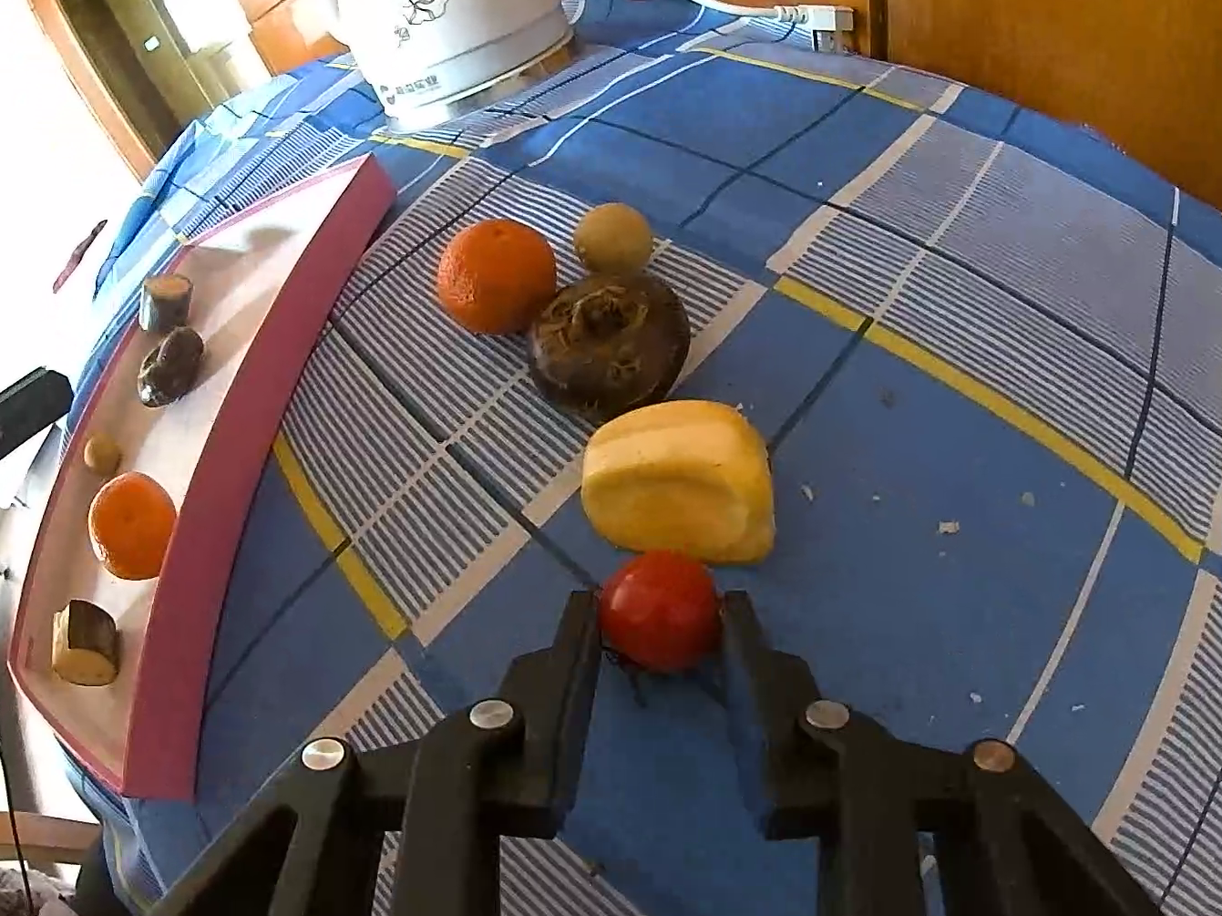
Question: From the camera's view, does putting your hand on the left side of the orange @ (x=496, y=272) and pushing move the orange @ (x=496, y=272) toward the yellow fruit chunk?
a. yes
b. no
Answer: a

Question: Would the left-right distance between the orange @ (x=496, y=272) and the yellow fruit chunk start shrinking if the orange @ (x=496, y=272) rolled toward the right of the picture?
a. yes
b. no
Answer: a

